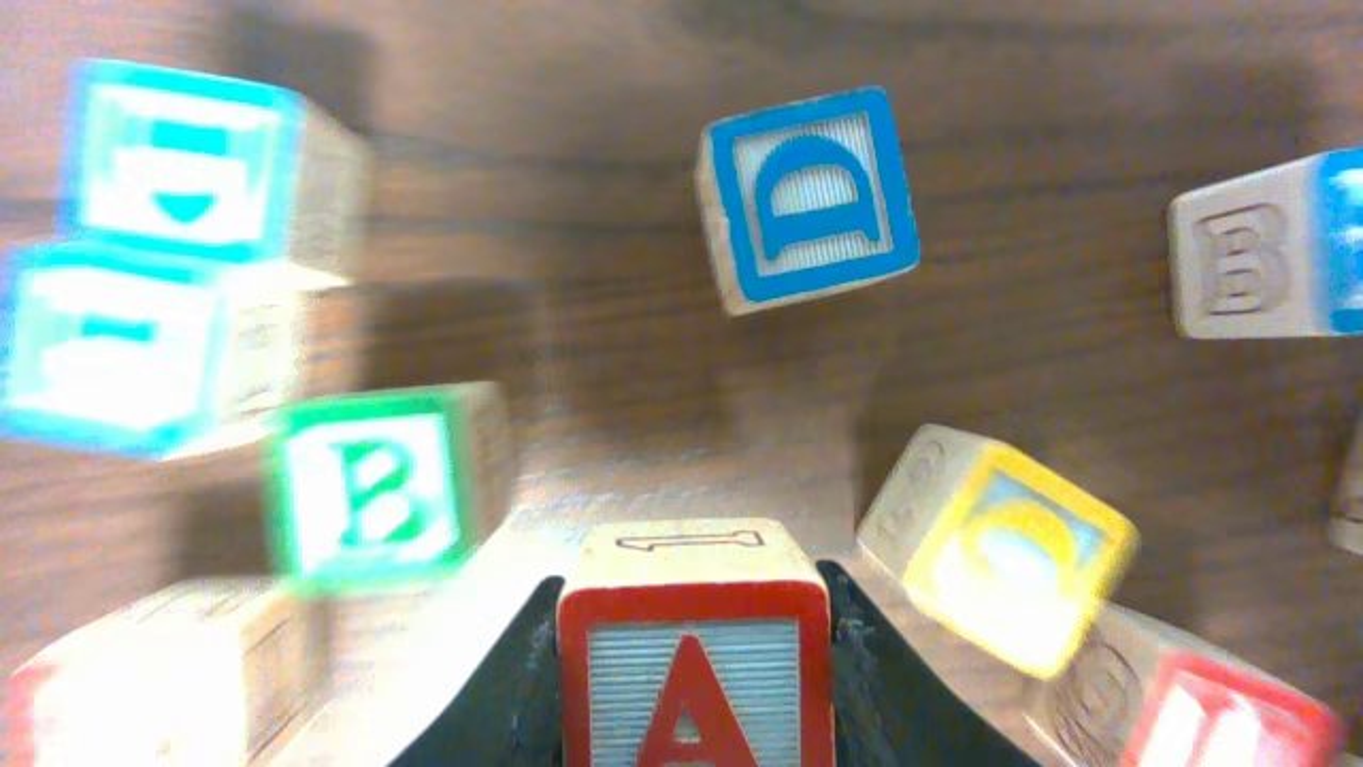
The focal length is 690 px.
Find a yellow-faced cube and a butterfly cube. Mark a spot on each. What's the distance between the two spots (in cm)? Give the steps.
Yellow-faced cube: pixel (1006, 546), depth ≈ 11.4 cm
Butterfly cube: pixel (216, 169), depth ≈ 11.0 cm
Difference in the image plane ≈ 14.2 cm
Depth difference = 11.4 − 11.0 = 0.4 cm
Straight-line distance = √(difference in the image plane² + depth difference²) = √(14.2² + 0.4²) = 14.2 cm
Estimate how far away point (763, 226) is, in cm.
11.1
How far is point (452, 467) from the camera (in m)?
0.113
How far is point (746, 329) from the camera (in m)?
0.143
